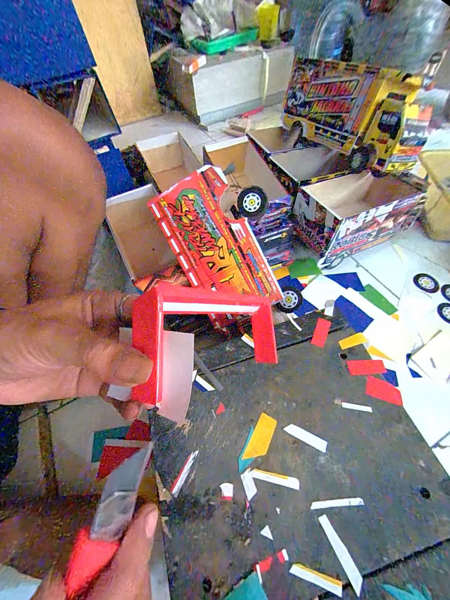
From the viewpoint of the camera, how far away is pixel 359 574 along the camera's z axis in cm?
19.5

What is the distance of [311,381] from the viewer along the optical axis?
0.928 feet

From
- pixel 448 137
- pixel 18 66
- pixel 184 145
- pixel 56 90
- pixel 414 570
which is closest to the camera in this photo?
pixel 414 570

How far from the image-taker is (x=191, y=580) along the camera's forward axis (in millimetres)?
200

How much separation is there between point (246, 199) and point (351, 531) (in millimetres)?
425

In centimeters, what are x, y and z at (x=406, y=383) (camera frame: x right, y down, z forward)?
(35.1, 16.2, 45.2)

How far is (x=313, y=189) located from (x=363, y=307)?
0.29m

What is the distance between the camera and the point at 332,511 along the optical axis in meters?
0.22

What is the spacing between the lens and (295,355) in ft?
0.98

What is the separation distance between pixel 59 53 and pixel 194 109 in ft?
3.01

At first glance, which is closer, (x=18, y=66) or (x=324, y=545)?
(x=324, y=545)

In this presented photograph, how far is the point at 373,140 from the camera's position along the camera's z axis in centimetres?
46.2

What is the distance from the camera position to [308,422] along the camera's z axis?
259 millimetres

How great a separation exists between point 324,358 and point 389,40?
106.4 centimetres

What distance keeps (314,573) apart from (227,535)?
0.08 metres

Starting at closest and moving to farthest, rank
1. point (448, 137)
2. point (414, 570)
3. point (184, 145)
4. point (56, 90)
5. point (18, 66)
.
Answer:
point (414, 570) < point (18, 66) < point (56, 90) < point (184, 145) < point (448, 137)

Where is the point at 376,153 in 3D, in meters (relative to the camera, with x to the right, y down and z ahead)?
(0.297, -0.288, 0.459)

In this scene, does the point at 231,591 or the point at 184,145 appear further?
the point at 184,145

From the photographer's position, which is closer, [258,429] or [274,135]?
[258,429]

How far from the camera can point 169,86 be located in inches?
44.41

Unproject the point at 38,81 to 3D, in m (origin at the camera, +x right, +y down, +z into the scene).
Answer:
(-0.348, -0.409, 0.437)

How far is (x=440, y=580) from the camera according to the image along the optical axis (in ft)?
0.62

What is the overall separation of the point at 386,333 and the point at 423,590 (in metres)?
0.41
